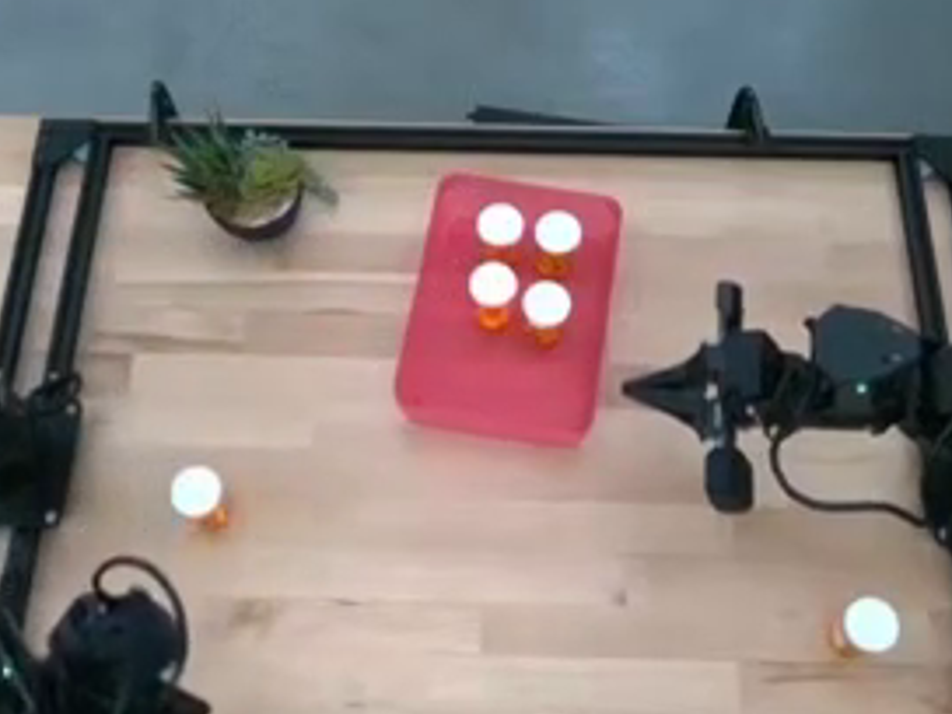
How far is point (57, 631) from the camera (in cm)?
82.8
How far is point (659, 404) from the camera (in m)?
0.927
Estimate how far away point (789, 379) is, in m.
0.887
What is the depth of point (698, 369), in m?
0.911
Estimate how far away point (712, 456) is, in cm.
87.4
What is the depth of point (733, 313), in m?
0.918
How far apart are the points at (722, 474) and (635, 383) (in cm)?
11.4
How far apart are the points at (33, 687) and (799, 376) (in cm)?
59.2
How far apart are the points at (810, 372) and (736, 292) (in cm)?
9.1
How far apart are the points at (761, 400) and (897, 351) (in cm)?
10.3
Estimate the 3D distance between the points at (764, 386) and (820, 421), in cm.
7.6
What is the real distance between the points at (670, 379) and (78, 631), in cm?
49.9
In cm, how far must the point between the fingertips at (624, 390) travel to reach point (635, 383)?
1.2
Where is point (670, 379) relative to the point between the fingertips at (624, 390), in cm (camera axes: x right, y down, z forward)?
3.6, -1.0, -1.8
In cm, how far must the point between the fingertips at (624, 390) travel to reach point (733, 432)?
9.8
